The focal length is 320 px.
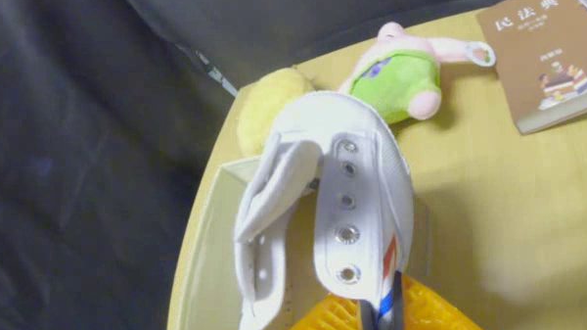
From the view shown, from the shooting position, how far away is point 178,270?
655 millimetres

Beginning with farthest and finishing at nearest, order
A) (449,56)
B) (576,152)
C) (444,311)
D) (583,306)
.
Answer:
(449,56) → (576,152) → (583,306) → (444,311)

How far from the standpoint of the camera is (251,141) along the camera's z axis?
54.8 cm

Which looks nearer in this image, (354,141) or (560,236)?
(354,141)

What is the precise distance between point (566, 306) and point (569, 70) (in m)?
0.31

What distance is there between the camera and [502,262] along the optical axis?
270 mm

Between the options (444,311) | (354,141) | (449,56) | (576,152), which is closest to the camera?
(444,311)

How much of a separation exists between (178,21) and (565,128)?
2.933 feet

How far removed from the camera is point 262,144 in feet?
1.74

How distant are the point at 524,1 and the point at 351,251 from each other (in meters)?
0.53

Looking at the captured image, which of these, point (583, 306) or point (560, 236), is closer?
point (583, 306)

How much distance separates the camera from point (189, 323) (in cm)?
29.3

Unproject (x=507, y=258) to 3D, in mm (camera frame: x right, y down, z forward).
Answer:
(216, 118, 269)

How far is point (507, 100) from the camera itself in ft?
1.06

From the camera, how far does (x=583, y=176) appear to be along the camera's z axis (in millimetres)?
246

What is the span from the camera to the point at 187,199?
85.4 cm

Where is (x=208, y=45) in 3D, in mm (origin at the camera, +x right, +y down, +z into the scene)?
(-254, -366, 819)

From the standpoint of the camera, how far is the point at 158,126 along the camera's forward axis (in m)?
0.80

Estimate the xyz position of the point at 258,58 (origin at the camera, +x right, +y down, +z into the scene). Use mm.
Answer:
(-110, -330, 844)

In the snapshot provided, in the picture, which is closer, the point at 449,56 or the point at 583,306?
the point at 583,306

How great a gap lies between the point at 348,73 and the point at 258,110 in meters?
0.20

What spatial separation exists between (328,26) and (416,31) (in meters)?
0.25

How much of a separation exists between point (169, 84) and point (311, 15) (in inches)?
16.97
